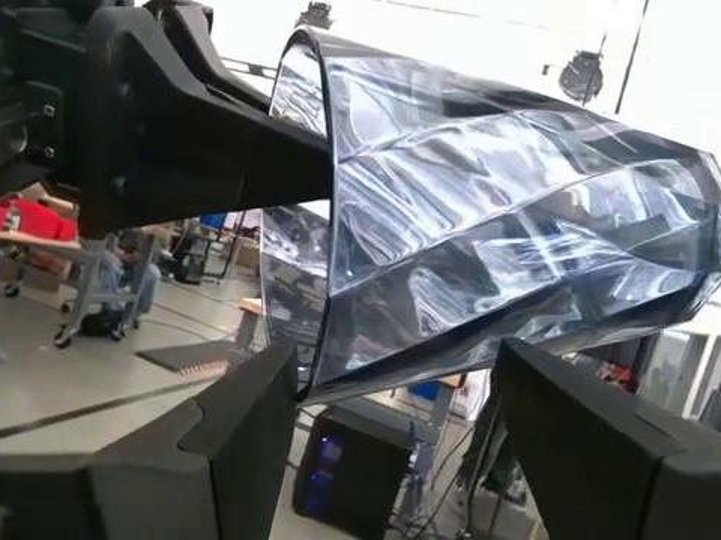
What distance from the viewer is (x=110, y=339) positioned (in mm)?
3945

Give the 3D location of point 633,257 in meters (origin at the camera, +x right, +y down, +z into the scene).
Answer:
(0.085, -0.004, 0.152)

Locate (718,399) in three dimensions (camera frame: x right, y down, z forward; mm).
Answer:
(3579, 1297, 4861)

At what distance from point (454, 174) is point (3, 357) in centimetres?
369.9

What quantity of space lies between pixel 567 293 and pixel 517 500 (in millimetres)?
3272

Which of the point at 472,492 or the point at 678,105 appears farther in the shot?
the point at 678,105

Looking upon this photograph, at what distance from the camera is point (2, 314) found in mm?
3776

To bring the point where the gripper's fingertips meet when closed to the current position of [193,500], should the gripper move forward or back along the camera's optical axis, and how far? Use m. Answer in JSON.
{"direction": "back", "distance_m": 0.057}

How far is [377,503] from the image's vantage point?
87.65 inches

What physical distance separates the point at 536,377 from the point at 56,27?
14.4 centimetres

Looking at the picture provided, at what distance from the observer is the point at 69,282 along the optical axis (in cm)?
438.9

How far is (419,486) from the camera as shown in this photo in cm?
235.2

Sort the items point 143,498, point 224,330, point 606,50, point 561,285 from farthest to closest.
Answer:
point 224,330 > point 606,50 > point 561,285 > point 143,498

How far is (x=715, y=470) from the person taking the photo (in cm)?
5.2

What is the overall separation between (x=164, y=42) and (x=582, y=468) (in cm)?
14.1

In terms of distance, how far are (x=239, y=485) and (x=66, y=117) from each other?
0.109 m

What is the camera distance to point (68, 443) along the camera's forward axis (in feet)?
7.700

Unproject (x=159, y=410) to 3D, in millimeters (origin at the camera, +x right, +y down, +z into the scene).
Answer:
(-1263, 884, 2998)

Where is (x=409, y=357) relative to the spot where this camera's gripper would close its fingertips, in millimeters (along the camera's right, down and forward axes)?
(5, 4, 19)

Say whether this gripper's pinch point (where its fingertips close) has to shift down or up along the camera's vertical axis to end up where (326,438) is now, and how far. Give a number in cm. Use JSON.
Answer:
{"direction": "down", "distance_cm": 78.0}

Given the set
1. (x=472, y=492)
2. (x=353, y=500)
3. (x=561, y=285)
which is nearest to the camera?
(x=561, y=285)

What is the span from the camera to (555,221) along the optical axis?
145 mm

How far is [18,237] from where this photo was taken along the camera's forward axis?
3.057 m

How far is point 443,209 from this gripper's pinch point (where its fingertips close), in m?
0.046

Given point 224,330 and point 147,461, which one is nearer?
point 147,461

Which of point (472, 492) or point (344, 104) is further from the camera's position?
point (472, 492)

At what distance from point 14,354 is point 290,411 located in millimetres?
3834
